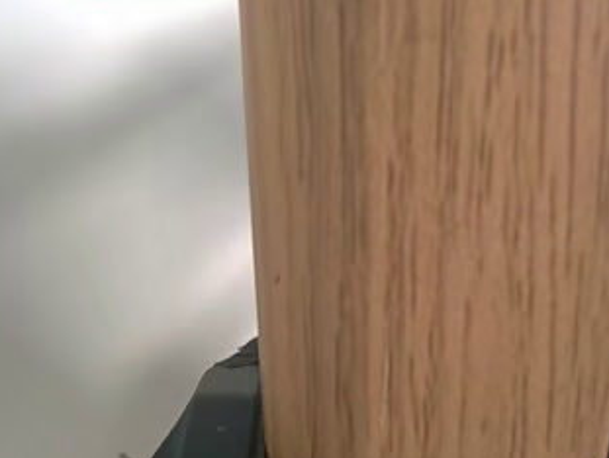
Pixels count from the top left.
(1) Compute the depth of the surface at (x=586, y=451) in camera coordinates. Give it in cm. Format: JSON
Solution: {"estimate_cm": 6.1}
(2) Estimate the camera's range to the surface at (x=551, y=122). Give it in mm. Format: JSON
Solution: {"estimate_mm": 56}
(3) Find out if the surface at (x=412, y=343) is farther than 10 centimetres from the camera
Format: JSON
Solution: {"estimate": false}
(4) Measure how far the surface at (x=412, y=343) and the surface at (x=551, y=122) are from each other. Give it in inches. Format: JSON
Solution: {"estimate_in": 0.8}
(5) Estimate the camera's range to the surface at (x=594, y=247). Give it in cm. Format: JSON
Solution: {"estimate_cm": 5.8}
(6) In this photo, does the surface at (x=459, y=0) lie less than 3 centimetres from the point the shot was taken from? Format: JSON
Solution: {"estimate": false}
